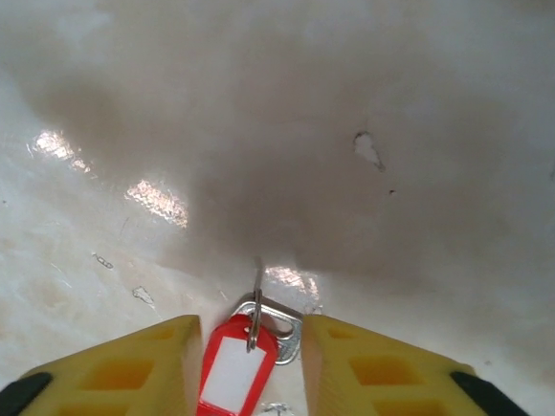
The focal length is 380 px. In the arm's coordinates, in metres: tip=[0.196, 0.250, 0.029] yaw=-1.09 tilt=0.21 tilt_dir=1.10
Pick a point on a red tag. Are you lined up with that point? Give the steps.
Red tag: pixel (235, 373)
Where the gripper would land: (260, 287)
Offset right in the image: about -0.008 m
Offset up in the image: about -0.033 m
Image right, in the arm's axes = (cos(yaw), sin(yaw)) = (cos(-1.09), sin(-1.09)) = (0.462, -0.887)
Image up, in the arm's axes = (-sin(yaw), cos(yaw)) = (0.887, 0.462)
Move = offset right * image right + offset up * image up = -0.008 * (0.462, -0.887) + (-0.033) * (0.887, 0.462) = (-0.033, -0.008) m
Target = tip + move = (0.196, 0.250) + (-0.033, -0.008) = (0.163, 0.242) m
Length of the move = sqrt((-0.033)^2 + (-0.008)^2) = 0.034 m
Lined up (within 0.02 m)? 0.034 >= 0.02, so no
